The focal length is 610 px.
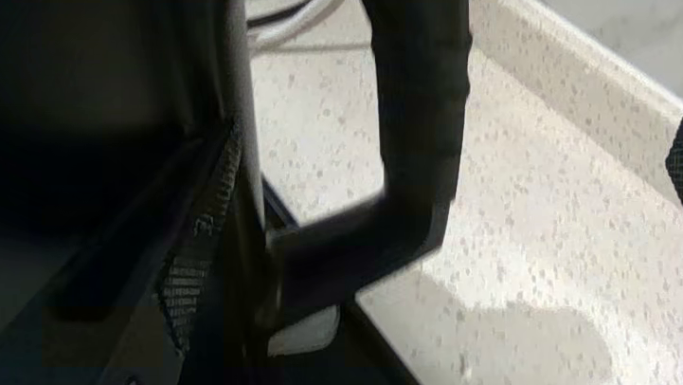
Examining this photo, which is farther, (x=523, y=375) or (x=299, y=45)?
(x=299, y=45)

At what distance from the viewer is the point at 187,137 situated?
11.5cm

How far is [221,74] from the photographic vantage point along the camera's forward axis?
114mm

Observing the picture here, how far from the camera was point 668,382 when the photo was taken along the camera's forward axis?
242mm

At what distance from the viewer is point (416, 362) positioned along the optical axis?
24.1 cm

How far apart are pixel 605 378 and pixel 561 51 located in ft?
0.61

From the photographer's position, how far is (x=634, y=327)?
25.9cm

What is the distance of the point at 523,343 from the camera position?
0.25 m

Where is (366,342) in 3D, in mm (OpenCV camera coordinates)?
(9, 56, 230)

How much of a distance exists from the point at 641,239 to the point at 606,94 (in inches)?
3.32

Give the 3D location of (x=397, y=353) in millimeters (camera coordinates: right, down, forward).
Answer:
(21, 59, 224)

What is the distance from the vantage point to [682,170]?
0.12 metres

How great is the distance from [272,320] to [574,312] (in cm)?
14.4

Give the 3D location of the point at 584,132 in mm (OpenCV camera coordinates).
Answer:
(142, -35, 342)

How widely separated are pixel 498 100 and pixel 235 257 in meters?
0.25

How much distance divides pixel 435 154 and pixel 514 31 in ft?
0.76

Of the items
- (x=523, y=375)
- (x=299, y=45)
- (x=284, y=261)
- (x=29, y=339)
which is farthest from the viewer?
(x=299, y=45)

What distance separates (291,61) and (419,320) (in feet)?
0.59

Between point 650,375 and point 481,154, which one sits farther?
point 481,154

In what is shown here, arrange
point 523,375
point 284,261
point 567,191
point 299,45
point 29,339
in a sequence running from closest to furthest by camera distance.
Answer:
point 29,339, point 284,261, point 523,375, point 567,191, point 299,45

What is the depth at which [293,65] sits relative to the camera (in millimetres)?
358

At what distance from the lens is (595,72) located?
325 mm

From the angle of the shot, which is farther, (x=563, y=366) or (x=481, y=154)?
(x=481, y=154)
